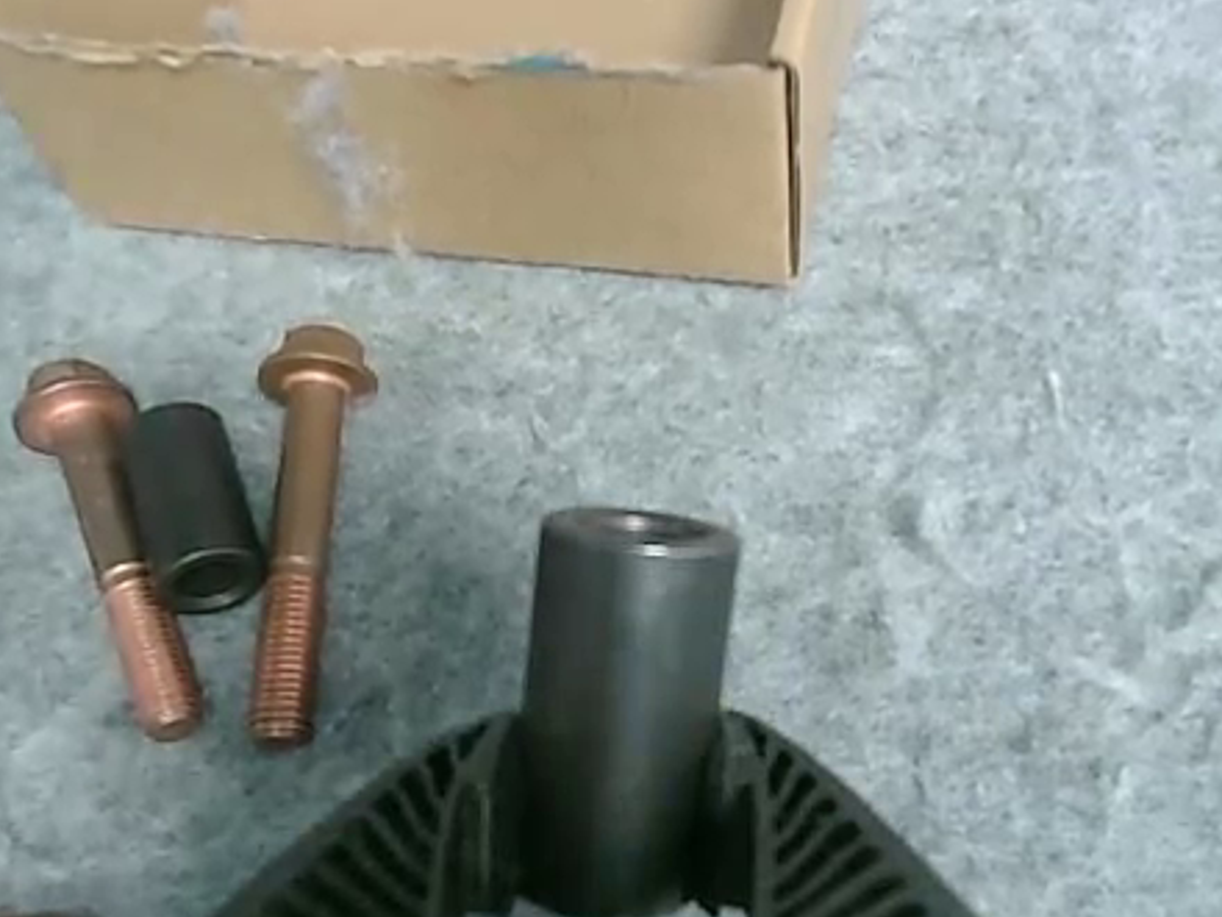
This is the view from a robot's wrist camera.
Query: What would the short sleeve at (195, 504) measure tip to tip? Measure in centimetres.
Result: 3.8 centimeters
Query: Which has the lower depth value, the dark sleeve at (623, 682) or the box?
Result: The dark sleeve
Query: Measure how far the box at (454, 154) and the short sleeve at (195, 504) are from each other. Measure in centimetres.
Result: 7.4 centimeters
